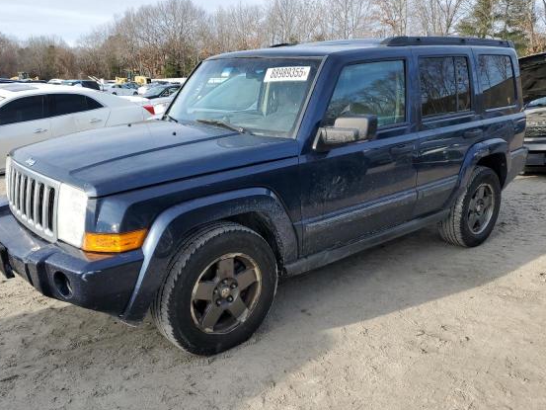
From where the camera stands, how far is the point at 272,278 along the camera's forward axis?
3.19 m

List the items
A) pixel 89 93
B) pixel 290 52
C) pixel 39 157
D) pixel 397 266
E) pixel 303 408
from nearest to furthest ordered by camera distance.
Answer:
pixel 303 408 < pixel 39 157 < pixel 290 52 < pixel 397 266 < pixel 89 93

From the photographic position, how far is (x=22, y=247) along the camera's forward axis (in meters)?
2.87

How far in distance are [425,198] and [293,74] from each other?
5.18 ft

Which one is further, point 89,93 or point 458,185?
point 89,93

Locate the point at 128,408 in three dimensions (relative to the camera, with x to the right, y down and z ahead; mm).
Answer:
(-765, 1080, 2603)

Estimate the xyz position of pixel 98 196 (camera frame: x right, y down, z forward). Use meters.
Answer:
(-0.90, -0.05, 2.53)

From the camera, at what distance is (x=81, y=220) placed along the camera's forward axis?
2584mm

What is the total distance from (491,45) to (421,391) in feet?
12.2

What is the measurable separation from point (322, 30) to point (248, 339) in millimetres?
45545

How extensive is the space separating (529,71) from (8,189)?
28.5 ft

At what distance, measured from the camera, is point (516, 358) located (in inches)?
120

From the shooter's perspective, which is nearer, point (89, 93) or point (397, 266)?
point (397, 266)

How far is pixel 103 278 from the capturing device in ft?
8.26

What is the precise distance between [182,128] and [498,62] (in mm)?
3378

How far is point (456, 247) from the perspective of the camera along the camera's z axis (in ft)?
16.2

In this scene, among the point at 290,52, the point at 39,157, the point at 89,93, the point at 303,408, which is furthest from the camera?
the point at 89,93

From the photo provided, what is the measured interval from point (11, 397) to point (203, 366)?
3.47 ft

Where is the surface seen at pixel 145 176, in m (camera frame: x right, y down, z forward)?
(-0.69, -0.15, 2.65)

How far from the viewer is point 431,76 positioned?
13.6 feet

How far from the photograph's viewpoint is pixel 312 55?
11.5 ft

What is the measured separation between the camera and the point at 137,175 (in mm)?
2642
